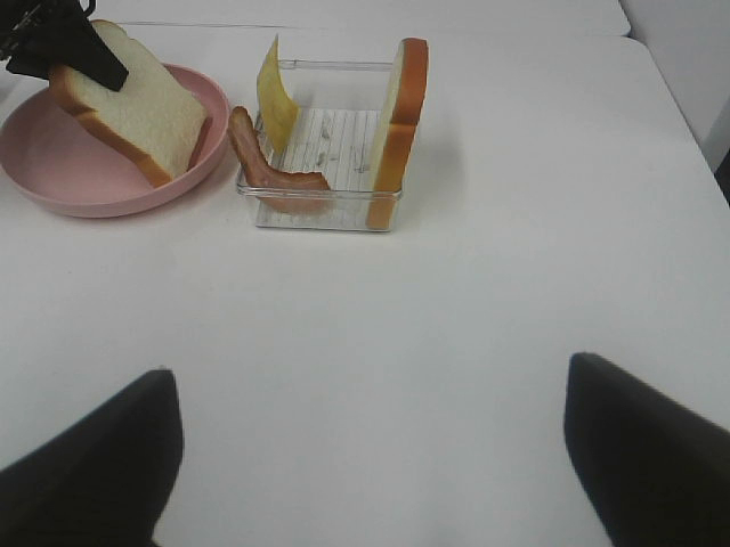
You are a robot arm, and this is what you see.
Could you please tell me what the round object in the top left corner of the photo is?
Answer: A pink plate
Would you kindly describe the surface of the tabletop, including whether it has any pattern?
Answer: The tabletop is plain white with no obvious pattern.
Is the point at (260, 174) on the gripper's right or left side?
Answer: Left.
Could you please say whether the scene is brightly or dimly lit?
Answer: Brightly lit
